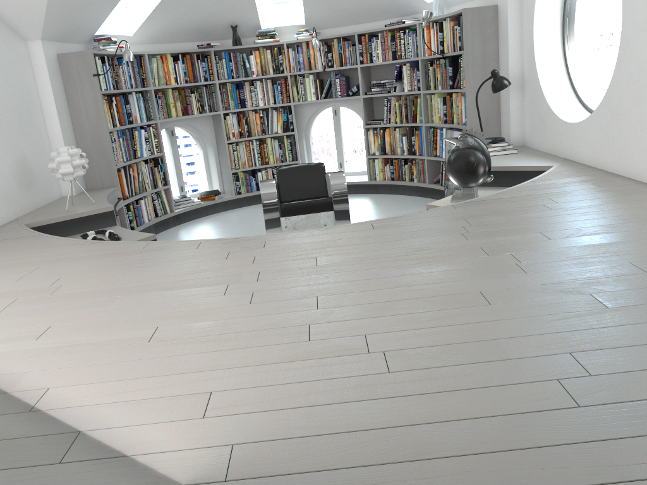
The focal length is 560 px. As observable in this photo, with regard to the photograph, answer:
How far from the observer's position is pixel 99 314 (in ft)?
7.67

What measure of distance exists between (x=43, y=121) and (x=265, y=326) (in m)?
4.32

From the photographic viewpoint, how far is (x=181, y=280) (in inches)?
105

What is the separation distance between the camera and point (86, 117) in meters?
5.63

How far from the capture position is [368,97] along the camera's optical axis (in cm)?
728

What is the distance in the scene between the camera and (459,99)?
19.7 ft

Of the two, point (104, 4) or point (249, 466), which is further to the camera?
point (104, 4)

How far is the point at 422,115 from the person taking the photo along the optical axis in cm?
660

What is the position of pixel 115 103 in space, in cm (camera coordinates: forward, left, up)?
(594, 221, 129)

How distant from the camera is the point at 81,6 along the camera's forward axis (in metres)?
5.19

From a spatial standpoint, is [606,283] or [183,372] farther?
[606,283]

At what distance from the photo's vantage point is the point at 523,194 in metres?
3.57

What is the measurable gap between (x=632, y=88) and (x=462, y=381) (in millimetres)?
2869

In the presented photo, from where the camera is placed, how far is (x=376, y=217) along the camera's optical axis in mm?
6202

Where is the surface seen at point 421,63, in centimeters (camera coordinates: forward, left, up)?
(643, -112, 187)

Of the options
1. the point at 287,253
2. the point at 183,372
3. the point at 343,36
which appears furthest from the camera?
the point at 343,36

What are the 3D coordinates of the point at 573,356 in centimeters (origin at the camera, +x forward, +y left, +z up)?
(162, -72, -38)

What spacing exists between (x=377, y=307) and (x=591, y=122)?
9.55 ft

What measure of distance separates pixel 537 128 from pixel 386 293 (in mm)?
3596

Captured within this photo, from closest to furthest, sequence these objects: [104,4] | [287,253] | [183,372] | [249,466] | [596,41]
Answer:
[249,466], [183,372], [287,253], [104,4], [596,41]

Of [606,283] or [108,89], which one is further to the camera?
[108,89]

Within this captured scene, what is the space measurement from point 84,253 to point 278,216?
2.22m

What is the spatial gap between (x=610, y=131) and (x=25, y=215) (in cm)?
464
